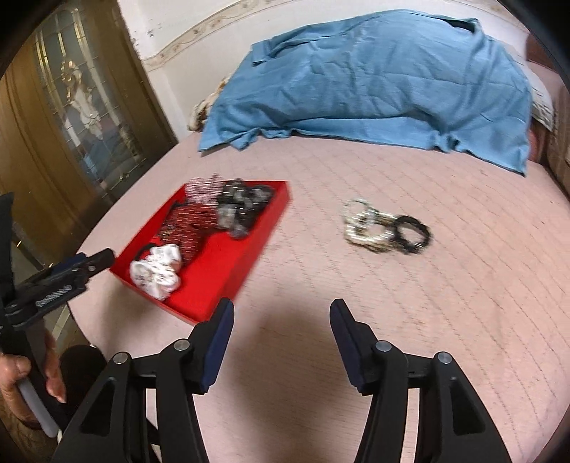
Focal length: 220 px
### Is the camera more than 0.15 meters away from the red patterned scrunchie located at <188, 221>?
Yes.

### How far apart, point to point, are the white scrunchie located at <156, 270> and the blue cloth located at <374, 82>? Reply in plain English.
distance from the white scrunchie located at <156, 270> to the blue cloth located at <374, 82> is roughly 0.564 meters

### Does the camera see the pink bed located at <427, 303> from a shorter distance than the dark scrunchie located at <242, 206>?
Yes.

